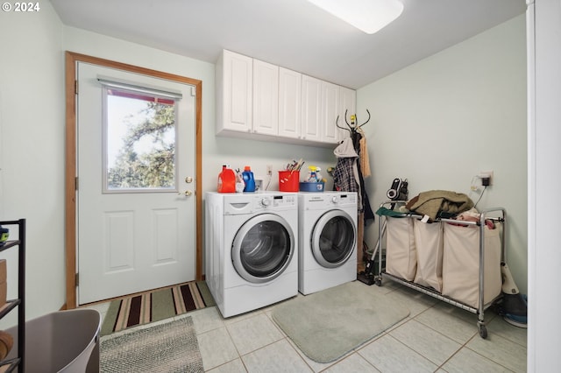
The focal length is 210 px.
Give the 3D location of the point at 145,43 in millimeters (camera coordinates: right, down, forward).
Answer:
(-1259, -1332, 1938)

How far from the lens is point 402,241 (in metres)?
1.88

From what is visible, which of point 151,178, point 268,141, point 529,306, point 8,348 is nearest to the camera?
point 529,306

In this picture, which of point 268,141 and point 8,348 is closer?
point 8,348

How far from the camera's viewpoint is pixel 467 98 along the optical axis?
6.22 ft

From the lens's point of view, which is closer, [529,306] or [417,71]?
[529,306]

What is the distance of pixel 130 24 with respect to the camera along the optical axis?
1.70 metres

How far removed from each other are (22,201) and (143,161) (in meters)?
0.86

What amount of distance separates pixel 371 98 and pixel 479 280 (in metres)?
2.19

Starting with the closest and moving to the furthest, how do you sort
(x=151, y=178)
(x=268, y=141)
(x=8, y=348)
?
1. (x=8, y=348)
2. (x=151, y=178)
3. (x=268, y=141)

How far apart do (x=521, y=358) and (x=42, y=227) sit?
10.1 ft

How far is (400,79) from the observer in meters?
2.39

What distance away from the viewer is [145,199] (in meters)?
1.97

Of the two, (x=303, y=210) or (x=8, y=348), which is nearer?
(x=8, y=348)

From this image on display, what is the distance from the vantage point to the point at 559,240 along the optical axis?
0.49m

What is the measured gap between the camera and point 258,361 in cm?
121

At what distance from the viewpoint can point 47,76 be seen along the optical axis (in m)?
1.46

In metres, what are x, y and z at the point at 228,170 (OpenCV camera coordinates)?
(-0.50, -0.16, 2.02)

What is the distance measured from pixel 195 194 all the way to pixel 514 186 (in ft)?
9.11

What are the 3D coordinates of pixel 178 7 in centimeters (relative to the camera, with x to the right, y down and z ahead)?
(-75, -132, 153)

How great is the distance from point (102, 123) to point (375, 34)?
97.5 inches

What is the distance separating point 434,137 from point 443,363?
189 centimetres

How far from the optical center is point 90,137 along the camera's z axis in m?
1.77
